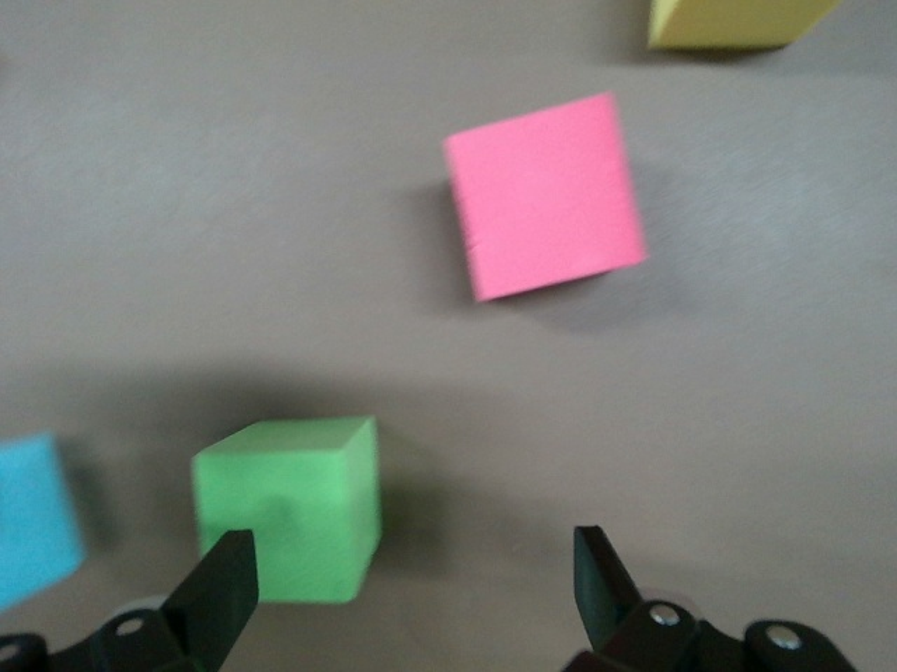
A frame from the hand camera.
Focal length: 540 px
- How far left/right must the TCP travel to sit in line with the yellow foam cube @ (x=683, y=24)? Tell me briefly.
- That's 10.3 cm right.
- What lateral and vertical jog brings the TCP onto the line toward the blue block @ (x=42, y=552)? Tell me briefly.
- 18.8 cm left and 5.6 cm down, roughly.
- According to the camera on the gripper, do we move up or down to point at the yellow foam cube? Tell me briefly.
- Needs to go up.
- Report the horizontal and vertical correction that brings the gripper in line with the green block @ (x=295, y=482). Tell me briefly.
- 4.7 cm left and 0.2 cm up should do it.
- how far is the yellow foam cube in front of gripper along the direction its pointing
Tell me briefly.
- Approximately 7.0 cm.
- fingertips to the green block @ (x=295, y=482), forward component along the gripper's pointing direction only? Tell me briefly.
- 3.7 cm ahead.
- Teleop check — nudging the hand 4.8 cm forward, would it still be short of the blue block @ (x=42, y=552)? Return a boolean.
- true
